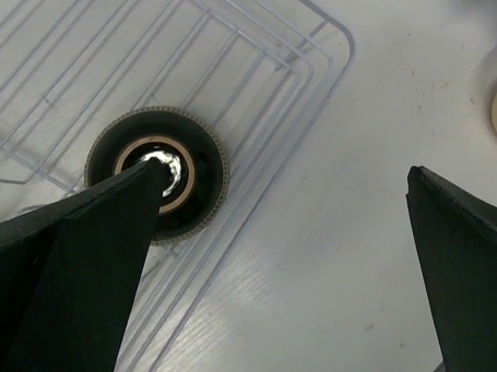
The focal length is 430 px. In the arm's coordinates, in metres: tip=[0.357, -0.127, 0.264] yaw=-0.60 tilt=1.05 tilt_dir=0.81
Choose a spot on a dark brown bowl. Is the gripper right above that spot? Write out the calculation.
Dark brown bowl: at (206, 168)
Where the gripper would land: (229, 178)
Offset right in the image ≈ -0.019 m
Offset up in the image ≈ 0.008 m
Image right, in the arm's axes = (cos(yaw), sin(yaw)) = (cos(-0.60), sin(-0.60)) = (0.825, -0.565)
Image up, in the arm's axes = (-sin(yaw), cos(yaw)) = (0.565, 0.825)
Move = offset right × image right + offset up × image up = -0.019 × (0.825, -0.565) + 0.008 × (0.565, 0.825) = (-0.011, 0.017) m
Target = tip + move = (0.357, -0.127) + (-0.011, 0.017) = (0.346, -0.110) m
Length of the move = √((-0.011)² + 0.017²) = 0.02025 m
Lined up (within 0.02 m)? 0.02025 ≥ 0.02, so no
